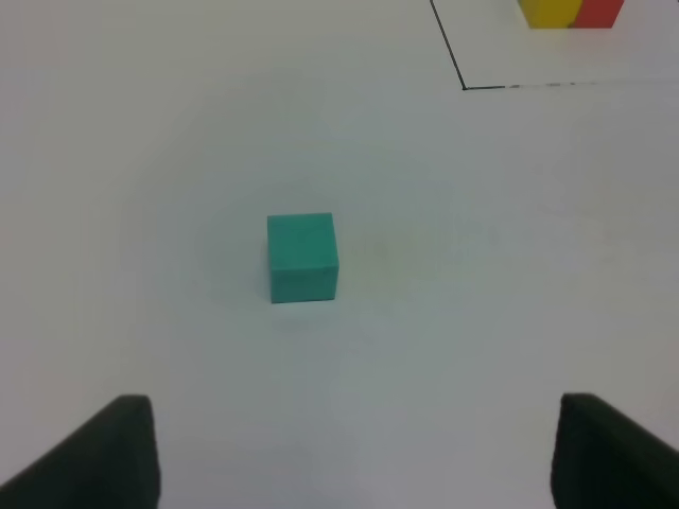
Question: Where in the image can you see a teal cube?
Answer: (301, 258)

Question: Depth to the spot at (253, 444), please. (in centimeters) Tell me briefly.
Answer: The spot at (253, 444) has a depth from the camera of 34.1 cm.

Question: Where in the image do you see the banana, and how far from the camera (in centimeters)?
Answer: This photo doesn't show any banana.

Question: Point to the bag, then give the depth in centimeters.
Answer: The camera can't see the bag from here.

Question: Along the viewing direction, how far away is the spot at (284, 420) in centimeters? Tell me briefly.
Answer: Looking through the camera, the spot at (284, 420) is about 34.9 cm away.

